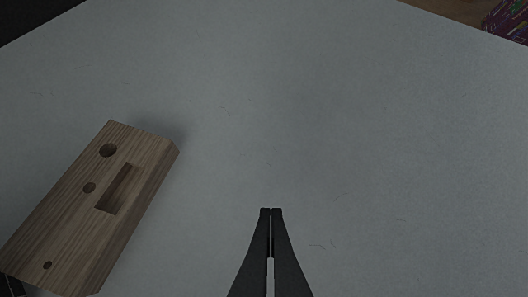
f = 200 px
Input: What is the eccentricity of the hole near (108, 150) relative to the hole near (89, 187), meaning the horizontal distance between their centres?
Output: 3.5 cm
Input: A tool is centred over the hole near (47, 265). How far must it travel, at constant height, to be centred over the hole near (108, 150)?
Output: 9.1 cm
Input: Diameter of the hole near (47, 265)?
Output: 0.5 cm
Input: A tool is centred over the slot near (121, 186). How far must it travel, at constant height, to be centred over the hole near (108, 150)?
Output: 4.0 cm
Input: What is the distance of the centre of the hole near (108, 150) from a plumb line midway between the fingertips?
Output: 15.7 cm
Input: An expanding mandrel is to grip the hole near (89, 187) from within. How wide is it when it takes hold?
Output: 1.0 cm
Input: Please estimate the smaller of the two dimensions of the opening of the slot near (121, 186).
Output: 2.0 cm
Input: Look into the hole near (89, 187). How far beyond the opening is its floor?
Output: 0.6 cm
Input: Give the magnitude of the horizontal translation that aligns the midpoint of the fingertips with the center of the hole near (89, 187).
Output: 15.1 cm
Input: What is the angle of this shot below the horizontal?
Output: 63°
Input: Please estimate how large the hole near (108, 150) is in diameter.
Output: 1.5 cm
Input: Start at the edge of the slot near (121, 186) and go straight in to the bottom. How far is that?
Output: 1.1 cm
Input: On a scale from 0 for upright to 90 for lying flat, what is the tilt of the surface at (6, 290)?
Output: 0°
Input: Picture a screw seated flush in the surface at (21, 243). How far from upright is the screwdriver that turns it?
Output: 0°
